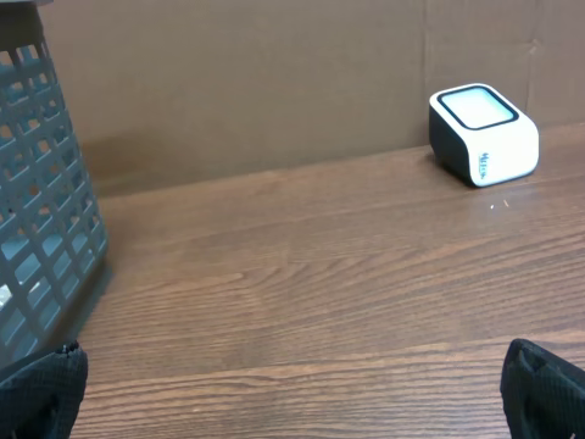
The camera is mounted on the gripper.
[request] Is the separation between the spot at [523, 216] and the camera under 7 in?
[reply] no
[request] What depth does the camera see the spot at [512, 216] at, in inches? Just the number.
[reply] 16.2
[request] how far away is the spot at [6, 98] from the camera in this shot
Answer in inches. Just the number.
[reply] 11.5
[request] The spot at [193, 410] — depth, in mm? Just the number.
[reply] 281
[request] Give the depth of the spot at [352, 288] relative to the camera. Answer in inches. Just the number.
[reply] 14.2
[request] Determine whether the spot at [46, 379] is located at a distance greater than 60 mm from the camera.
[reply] yes
